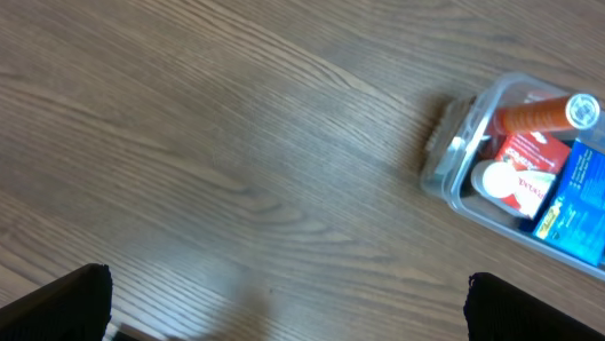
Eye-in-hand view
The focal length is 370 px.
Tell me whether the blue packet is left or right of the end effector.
Right.
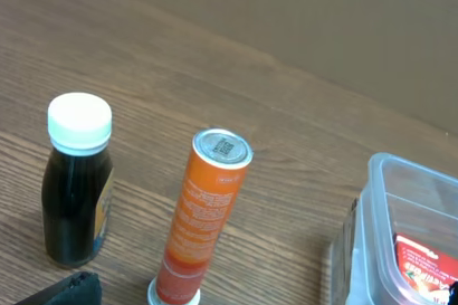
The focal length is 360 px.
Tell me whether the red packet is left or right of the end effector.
Right.
